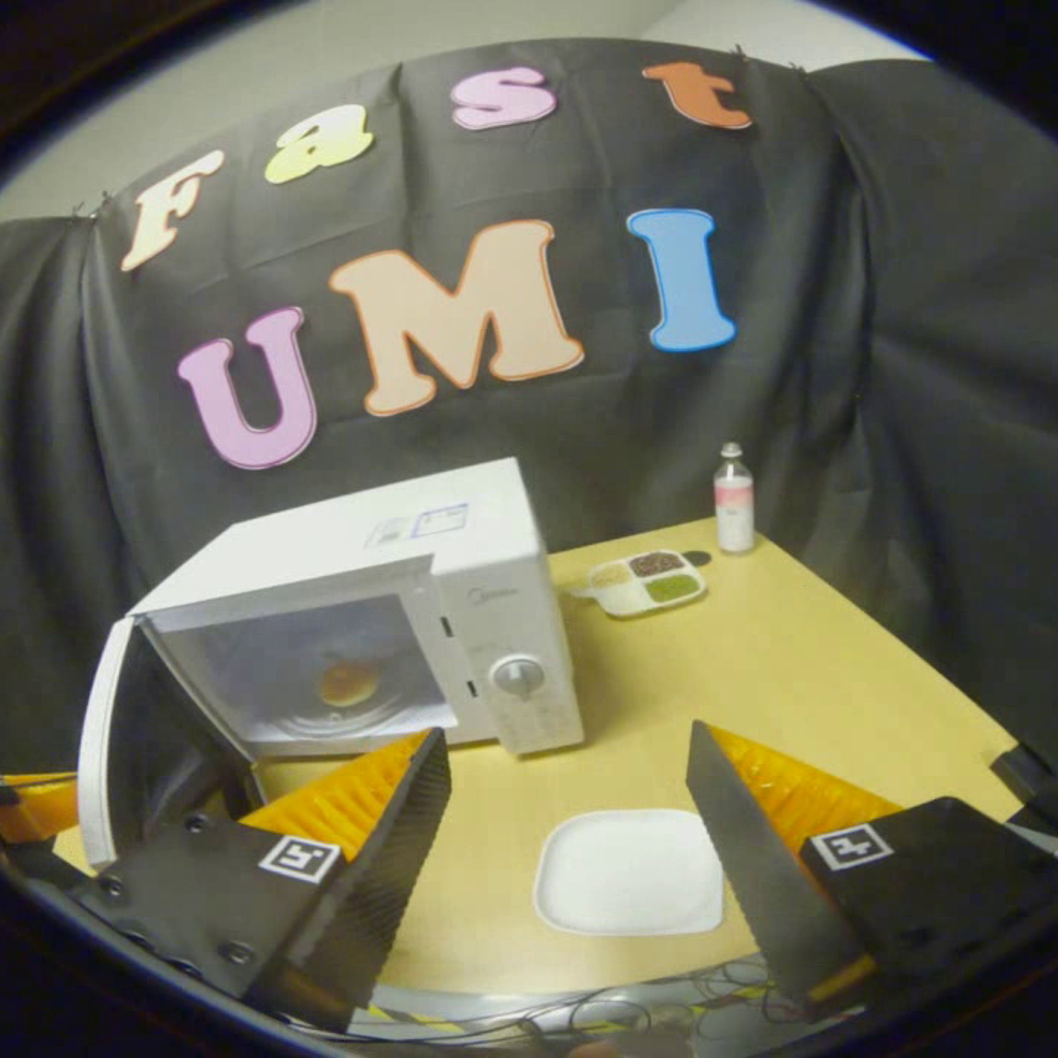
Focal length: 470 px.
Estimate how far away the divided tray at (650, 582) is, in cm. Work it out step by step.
Actual size ≈ 16.9 cm
Edges: (589, 597), (698, 570)
Apparent size = √((698 - 589)² + (597 - 570)²) = 112 px
Depth = focal length × actual size / apparent size = 470 × 16.9 / 112 = 70.9 cm
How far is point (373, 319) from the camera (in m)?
0.619
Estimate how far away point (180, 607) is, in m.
0.326
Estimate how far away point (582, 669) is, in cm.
53.3
